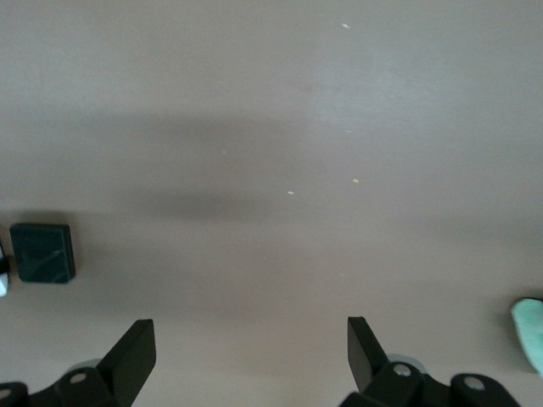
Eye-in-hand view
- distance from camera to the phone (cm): 43.8
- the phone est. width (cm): 7.6
